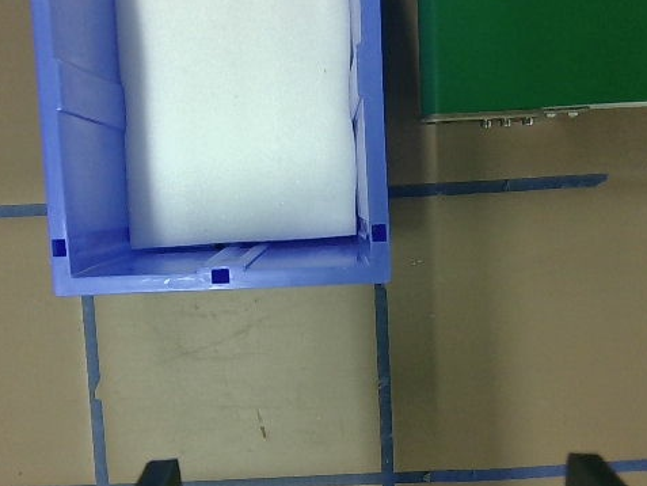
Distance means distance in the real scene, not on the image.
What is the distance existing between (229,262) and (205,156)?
0.352ft

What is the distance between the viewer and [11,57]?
1.648ft

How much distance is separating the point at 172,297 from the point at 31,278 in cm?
11.8

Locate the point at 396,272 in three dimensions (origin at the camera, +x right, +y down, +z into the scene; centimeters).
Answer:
(6.0, 2.4, 51.1)

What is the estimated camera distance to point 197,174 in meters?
0.473

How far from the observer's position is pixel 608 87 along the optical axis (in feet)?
1.396

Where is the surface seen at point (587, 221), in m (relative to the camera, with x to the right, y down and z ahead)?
(0.212, -0.017, 0.503)

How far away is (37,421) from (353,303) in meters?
0.287

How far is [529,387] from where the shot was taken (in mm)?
517

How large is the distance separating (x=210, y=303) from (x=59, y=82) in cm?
21.4

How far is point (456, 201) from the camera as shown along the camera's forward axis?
19.86 inches

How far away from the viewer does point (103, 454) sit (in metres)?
0.532

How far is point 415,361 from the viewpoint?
0.517m

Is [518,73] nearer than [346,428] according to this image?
Yes

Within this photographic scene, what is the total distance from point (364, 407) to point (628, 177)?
283 mm

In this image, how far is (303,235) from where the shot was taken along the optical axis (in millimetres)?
476

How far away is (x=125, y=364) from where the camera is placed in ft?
1.719

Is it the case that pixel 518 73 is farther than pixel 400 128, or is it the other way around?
pixel 400 128

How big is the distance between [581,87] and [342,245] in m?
0.197

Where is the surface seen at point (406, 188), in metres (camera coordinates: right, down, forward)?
(0.066, -0.044, 0.504)

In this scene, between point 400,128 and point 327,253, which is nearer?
point 327,253
